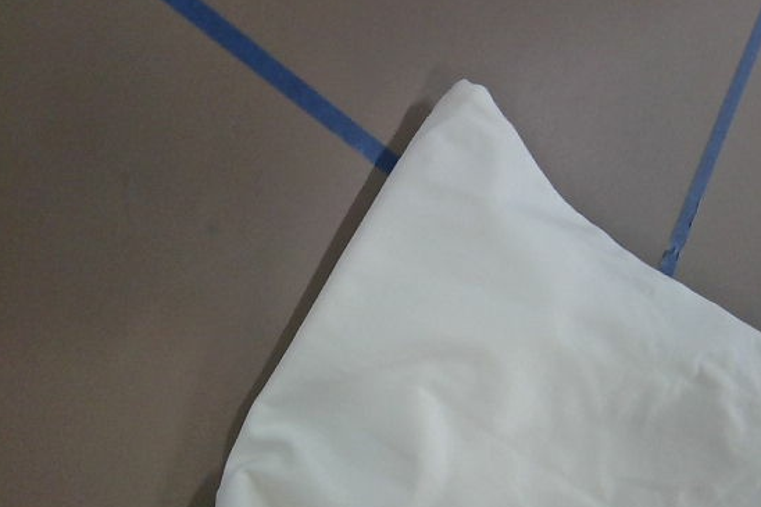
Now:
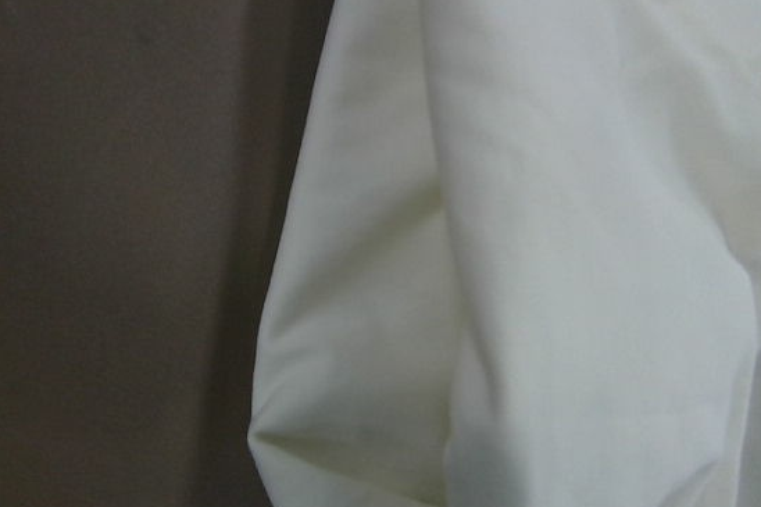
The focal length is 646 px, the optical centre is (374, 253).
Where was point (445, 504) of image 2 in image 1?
out of view
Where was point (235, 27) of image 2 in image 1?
[275, 217]
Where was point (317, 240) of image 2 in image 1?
[292, 380]
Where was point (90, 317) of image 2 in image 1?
[120, 399]
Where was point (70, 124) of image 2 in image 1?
[145, 263]
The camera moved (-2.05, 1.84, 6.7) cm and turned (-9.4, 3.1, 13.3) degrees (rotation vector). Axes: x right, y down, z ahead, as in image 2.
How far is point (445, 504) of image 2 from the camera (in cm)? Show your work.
Same point in image 1: out of view, so can't triangulate
Depth by eye ~ 16.6 cm
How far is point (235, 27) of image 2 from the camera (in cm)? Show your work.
Same point in image 1: (275, 217)
Lens distortion: small
With the camera's turn undone = (275, 217) rotated by (9.4, -3.1, -13.3) degrees = (218, 138)
Parallax in y = 138 - 27 = 111 px
Pixels from centre = 138 - 253 = -115 px
Depth = (focal length * move down - pixels from centre * move ahead) / parallax = (646 * 1.84 - (-115) * 6.7) / 111 = (1188.64 - (-770.5)) / 111 = 1959.14 / 111 = 17.6 cm
